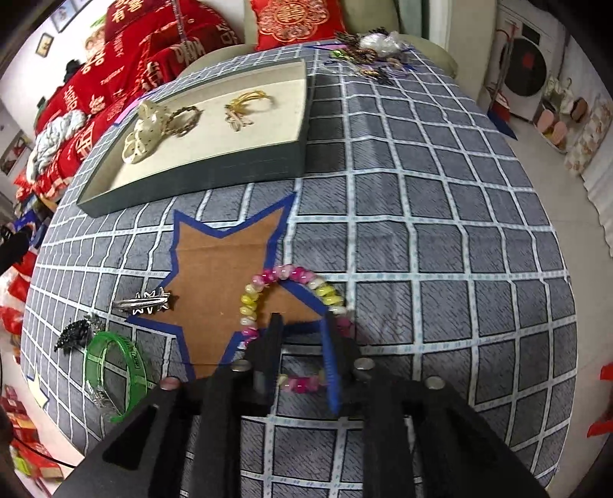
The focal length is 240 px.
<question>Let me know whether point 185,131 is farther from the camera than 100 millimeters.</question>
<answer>Yes.</answer>
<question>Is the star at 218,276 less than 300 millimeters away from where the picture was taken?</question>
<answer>Yes.</answer>
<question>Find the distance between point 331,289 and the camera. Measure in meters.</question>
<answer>0.132 meters.</answer>
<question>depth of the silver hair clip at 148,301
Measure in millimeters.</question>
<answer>148 millimeters.</answer>
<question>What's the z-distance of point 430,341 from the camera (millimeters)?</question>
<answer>111 millimeters.</answer>
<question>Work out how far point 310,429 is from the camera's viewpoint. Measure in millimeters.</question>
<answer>104 millimeters.</answer>
